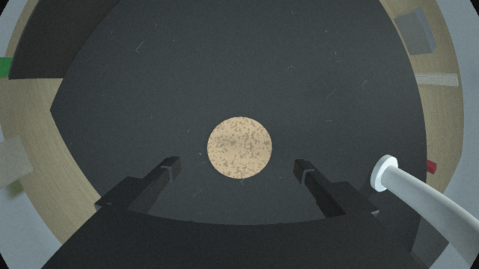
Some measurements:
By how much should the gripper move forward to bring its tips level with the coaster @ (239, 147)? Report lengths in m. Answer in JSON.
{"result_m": 0.103}

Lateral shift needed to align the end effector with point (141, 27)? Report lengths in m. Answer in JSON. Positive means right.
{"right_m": -0.166}

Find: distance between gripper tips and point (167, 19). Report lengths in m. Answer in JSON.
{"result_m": 0.254}

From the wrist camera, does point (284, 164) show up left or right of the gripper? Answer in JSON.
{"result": "right"}

